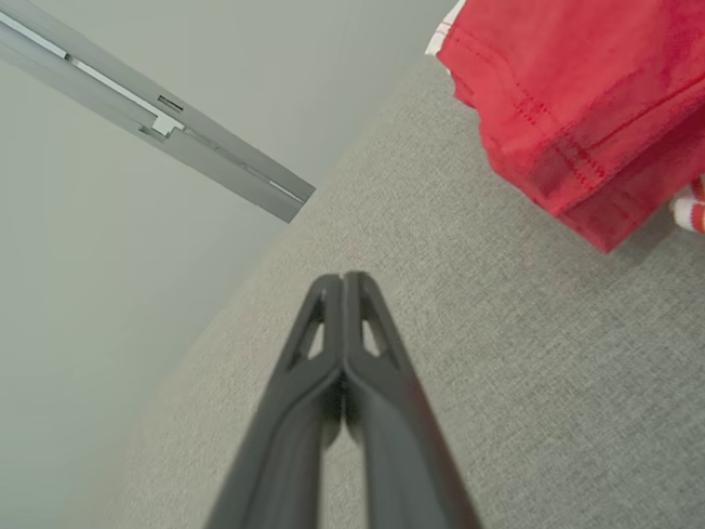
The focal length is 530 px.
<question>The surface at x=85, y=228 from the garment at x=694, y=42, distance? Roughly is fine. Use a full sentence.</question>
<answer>The Euclidean distance from the surface at x=85, y=228 to the garment at x=694, y=42 measures 79 cm.</answer>
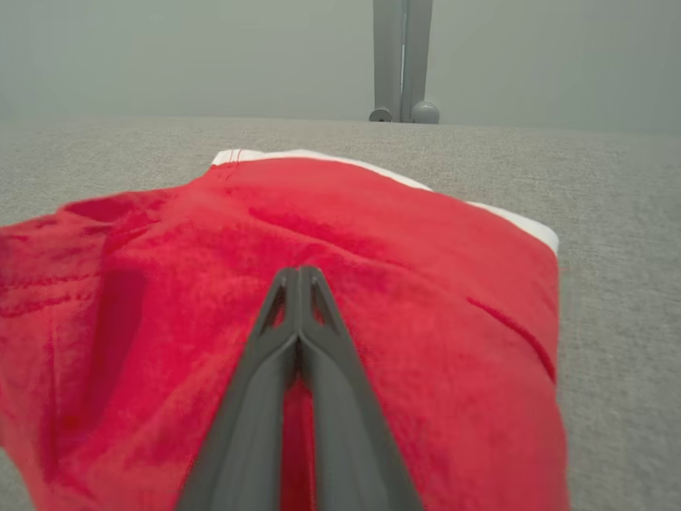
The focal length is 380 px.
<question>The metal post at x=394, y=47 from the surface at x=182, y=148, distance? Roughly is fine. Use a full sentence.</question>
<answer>The Euclidean distance from the metal post at x=394, y=47 to the surface at x=182, y=148 measures 36 cm.</answer>
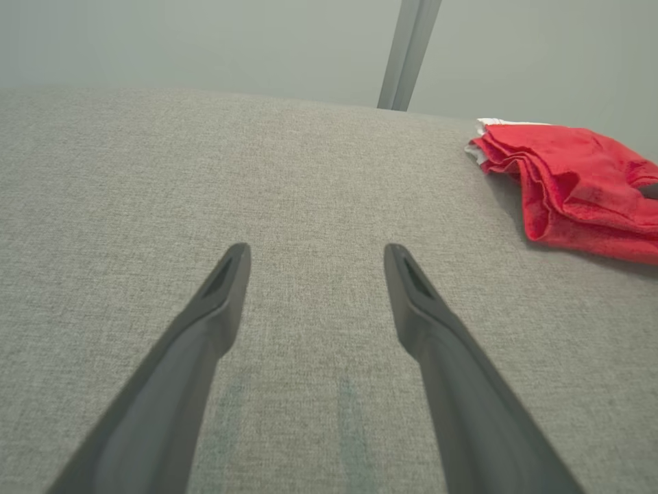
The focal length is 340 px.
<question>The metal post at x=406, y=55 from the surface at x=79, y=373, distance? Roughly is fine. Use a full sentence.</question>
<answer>The Euclidean distance from the metal post at x=406, y=55 to the surface at x=79, y=373 measures 70 cm.</answer>
